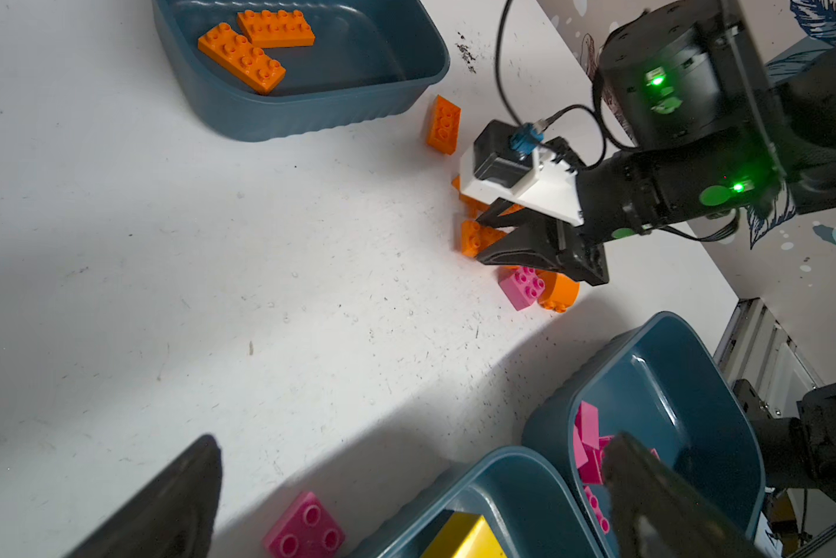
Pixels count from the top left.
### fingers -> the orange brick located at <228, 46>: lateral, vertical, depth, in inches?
Left 5.8 inches, then up 2.5 inches, then forward 11.6 inches.

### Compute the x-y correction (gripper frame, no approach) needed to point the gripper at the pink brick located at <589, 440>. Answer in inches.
Right 5.8 inches, then down 8.1 inches.

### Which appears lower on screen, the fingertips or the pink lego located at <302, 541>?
The pink lego located at <302, 541>.

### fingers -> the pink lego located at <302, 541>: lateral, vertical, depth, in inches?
Left 2.3 inches, then down 5.9 inches, then forward 2.3 inches.

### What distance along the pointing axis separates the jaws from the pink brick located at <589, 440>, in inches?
Approximately 6.0 inches.

